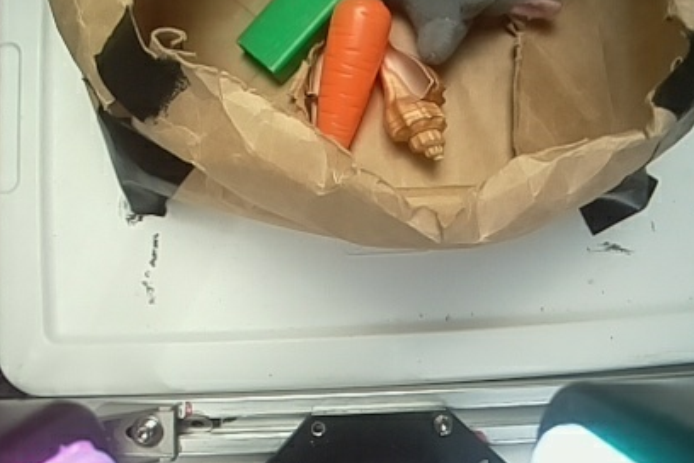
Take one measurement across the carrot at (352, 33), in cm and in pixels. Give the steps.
True span ≈ 2.7 cm
Opposite edges: (331, 28), (387, 42)
Span in the image = √((387 − 331)² + (42 − 28)²) = 58 px
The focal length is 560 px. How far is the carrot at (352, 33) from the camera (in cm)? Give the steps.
Distance from the camera = focal length × true span ÷ span in the image = 560 × 2.7 ÷ 58 = 26.1 cm
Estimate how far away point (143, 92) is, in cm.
17.3
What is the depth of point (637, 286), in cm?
27.7
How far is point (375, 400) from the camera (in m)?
0.275
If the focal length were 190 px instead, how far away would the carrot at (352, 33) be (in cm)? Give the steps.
Distance from the camera = focal length × true span ÷ span in the image = 190 × 2.7 ÷ 58 = 8.8 cm
